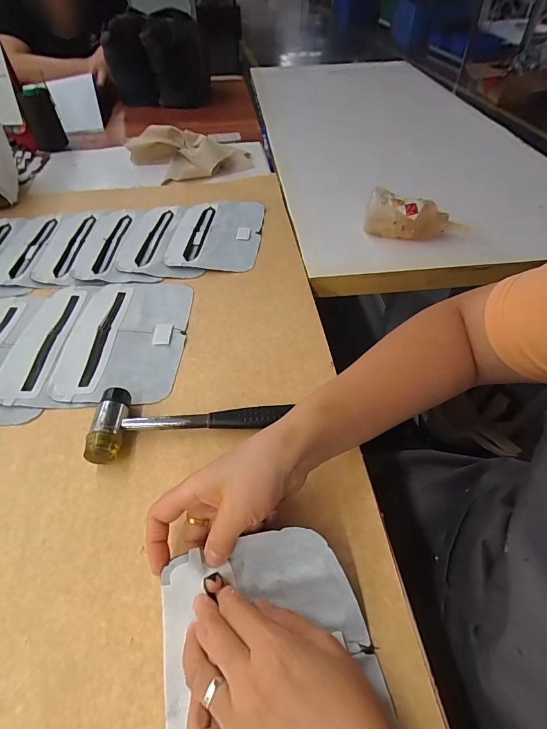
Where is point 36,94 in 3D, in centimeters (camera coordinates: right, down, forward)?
(-44.6, -50.8, 72.7)

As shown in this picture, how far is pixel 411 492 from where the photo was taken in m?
0.477

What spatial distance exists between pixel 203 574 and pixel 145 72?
3.635 ft

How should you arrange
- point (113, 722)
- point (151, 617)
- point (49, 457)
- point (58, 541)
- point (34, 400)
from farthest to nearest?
point (34, 400) > point (49, 457) > point (58, 541) > point (151, 617) > point (113, 722)

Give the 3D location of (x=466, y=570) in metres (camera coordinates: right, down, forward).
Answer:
(0.165, 0.176, 0.331)

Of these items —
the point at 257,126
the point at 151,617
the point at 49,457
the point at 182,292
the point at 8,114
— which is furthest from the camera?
the point at 257,126

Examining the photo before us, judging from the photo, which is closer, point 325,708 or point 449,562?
point 325,708

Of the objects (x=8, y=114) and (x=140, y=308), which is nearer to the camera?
(x=140, y=308)

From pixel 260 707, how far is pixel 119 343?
357 mm

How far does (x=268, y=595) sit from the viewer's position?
274 millimetres

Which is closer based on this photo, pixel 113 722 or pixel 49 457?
pixel 113 722

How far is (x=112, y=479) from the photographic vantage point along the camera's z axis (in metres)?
0.338

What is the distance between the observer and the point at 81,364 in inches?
16.74

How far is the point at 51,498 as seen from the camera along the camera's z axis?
0.327 metres

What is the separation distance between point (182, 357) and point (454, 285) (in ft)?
1.283

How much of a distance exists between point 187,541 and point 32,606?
0.379ft

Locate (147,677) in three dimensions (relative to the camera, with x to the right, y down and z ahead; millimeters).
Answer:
(-81, 201, 249)

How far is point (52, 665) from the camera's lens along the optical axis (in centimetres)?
25.3

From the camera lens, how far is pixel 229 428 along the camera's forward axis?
36.0cm

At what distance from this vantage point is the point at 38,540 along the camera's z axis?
30.5 cm

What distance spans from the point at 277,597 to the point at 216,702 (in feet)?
0.245

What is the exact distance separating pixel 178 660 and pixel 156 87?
3.771 feet

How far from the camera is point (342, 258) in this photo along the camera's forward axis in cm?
69.4
